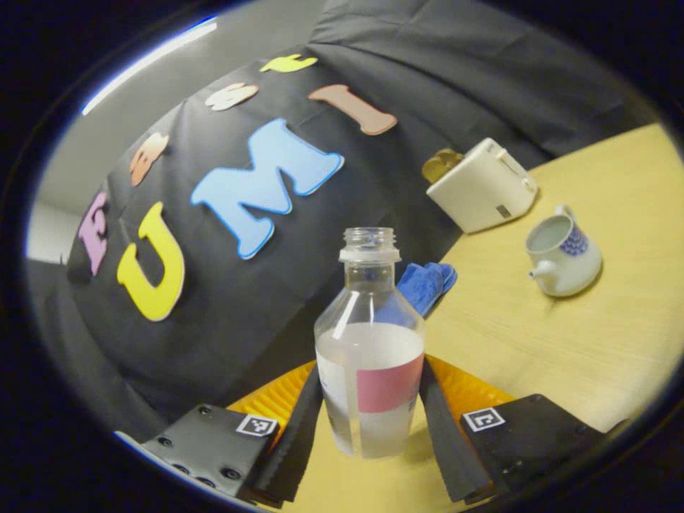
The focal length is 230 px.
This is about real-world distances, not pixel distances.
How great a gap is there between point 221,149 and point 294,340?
696 mm

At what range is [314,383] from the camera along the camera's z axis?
0.109 metres

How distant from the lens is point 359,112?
603 mm

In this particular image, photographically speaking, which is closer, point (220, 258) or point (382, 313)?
point (382, 313)

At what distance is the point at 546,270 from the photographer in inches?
5.79

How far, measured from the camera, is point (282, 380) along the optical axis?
108 millimetres

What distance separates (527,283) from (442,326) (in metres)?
0.166

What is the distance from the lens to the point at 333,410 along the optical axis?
0.104m

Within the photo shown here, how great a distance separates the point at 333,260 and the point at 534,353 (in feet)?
1.602

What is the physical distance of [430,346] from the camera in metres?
0.317

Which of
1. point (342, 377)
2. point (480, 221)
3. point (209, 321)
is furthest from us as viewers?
point (209, 321)

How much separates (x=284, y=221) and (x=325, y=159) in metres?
0.225

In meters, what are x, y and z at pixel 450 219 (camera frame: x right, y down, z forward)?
(0.307, -0.123, 0.587)

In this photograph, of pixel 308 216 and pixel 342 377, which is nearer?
pixel 342 377

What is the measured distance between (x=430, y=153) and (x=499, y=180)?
33.1 cm

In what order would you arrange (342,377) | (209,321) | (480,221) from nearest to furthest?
(342,377)
(480,221)
(209,321)

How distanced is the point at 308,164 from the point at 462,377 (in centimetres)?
62.6

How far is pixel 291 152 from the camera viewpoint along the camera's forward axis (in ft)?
1.899

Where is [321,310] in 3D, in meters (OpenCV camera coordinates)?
(-0.054, 0.157, 0.570)

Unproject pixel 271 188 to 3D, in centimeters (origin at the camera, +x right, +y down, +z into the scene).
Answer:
(-19.3, -20.9, 57.4)

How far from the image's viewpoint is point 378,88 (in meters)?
0.607

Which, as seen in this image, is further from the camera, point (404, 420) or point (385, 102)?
point (385, 102)

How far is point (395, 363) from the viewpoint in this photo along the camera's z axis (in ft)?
0.304
